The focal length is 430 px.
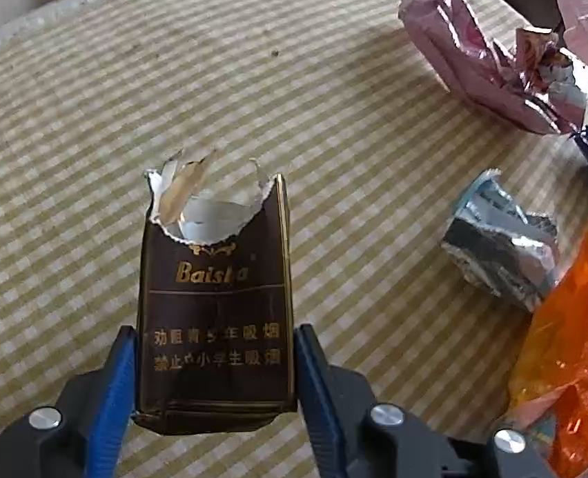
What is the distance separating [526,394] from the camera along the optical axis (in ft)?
0.50

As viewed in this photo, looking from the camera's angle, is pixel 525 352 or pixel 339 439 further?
pixel 525 352

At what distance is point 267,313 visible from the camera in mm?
114

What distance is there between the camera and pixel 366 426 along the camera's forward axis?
7.9 cm

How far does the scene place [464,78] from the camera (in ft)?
0.78

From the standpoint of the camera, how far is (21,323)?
14.4 centimetres

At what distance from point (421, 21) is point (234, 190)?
174 millimetres

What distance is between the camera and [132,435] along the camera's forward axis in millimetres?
138

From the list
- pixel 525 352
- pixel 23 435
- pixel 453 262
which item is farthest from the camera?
pixel 453 262

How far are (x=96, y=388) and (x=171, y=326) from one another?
0.103ft

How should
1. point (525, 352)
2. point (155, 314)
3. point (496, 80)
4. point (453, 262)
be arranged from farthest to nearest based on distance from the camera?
point (496, 80) → point (453, 262) → point (525, 352) → point (155, 314)

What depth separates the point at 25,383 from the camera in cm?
13.4

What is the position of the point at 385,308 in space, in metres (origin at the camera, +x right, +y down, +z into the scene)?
(0.041, 0.030, 0.182)

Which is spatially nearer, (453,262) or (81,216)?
(81,216)

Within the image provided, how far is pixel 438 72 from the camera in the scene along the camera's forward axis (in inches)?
9.99

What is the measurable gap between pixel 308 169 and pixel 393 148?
53 mm

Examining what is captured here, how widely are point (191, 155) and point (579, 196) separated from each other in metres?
0.26

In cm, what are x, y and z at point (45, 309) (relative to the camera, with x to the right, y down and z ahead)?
(-9.9, 2.9, 14.9)

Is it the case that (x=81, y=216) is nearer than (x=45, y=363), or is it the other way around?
(x=45, y=363)

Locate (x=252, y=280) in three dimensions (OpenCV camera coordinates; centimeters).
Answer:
(-1.1, 1.1, 11.7)

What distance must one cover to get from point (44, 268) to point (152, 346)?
0.270ft

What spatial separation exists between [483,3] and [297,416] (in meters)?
0.38

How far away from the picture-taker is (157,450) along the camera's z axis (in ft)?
0.45
